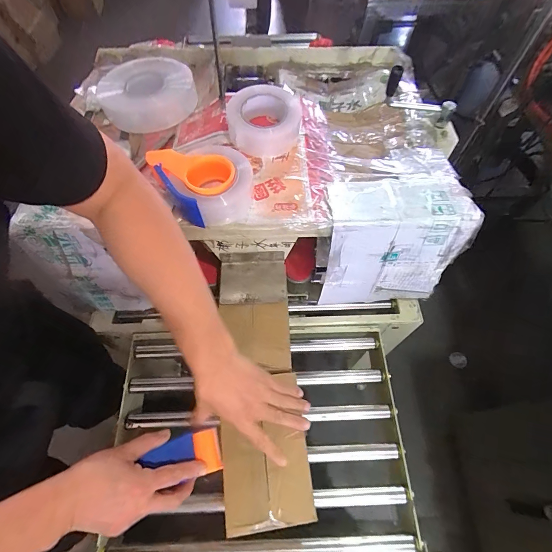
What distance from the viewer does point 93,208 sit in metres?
0.356

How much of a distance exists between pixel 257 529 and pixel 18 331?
38.6 cm

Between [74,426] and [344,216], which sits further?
[74,426]

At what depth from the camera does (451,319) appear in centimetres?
168.4

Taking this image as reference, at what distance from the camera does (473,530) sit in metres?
0.937

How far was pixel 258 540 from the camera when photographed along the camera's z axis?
1.804 ft

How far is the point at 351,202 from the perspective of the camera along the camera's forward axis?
521 millimetres

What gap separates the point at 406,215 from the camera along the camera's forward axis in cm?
49.8

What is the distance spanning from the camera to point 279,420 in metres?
0.477

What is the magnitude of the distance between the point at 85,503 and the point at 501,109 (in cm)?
136.5

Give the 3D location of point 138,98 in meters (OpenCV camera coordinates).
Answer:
(-0.257, -0.331, 0.604)

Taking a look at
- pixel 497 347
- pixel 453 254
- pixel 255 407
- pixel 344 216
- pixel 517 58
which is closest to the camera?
pixel 255 407

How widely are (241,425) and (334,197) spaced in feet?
1.210

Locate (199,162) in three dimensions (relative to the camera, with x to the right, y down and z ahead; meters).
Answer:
(-0.114, -0.170, 0.487)

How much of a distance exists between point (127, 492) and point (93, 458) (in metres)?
0.059

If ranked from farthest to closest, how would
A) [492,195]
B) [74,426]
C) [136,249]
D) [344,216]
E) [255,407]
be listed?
1. [492,195]
2. [74,426]
3. [344,216]
4. [255,407]
5. [136,249]

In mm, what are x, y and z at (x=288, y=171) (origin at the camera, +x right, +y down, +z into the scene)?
(21, -178, 551)

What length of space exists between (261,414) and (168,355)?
31.2cm

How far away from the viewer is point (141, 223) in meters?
0.364

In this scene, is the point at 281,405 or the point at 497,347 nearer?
the point at 281,405

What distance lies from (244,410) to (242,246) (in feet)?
0.858

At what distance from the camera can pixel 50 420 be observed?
1.666ft

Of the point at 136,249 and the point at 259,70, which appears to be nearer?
the point at 136,249
